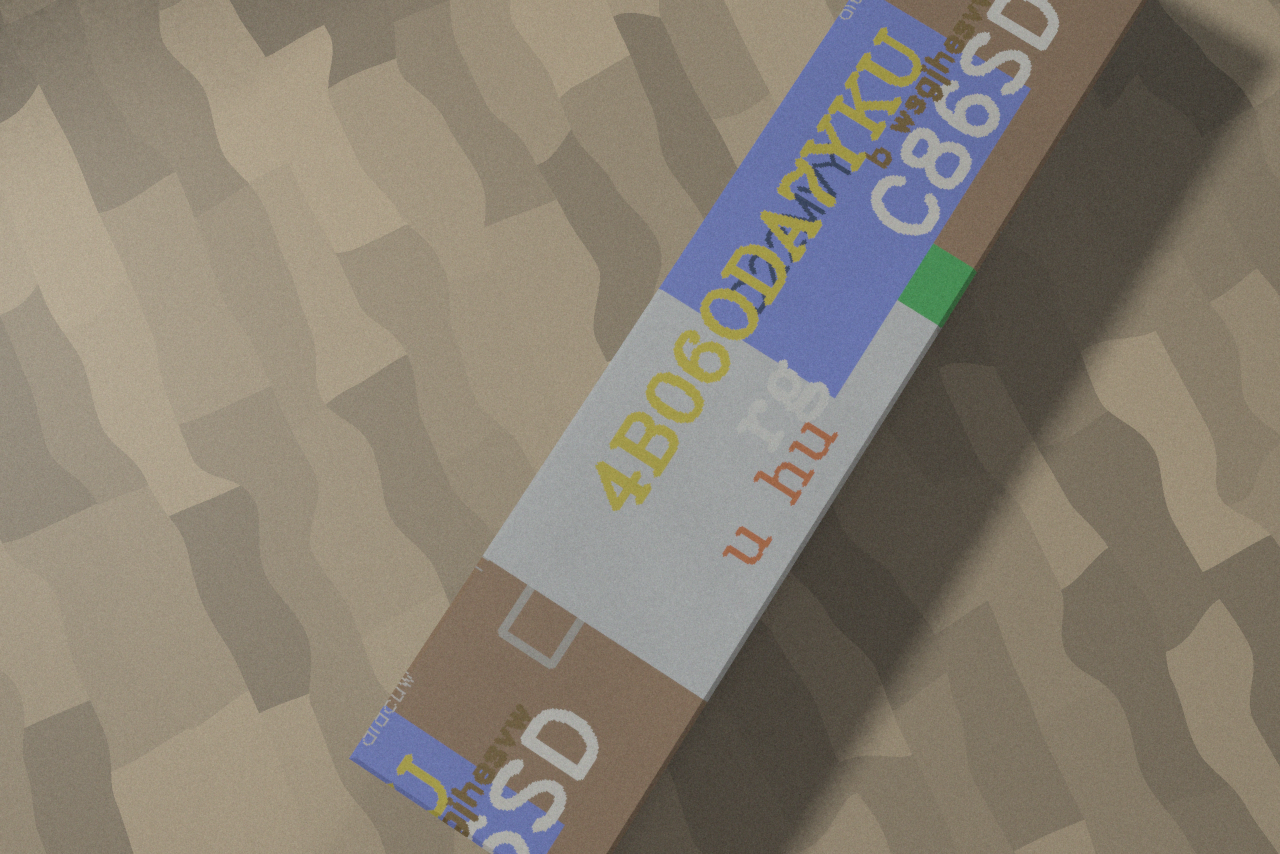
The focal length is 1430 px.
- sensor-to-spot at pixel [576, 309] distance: 11 in.
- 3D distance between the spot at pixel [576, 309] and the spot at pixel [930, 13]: 3 in.
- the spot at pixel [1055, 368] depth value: 11 in.
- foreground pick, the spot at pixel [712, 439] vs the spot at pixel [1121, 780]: The spot at pixel [712, 439].
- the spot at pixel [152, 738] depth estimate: 10 in.
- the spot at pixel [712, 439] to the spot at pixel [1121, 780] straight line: 4 in.
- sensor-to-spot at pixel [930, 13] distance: 9 in.
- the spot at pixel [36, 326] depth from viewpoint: 11 in.
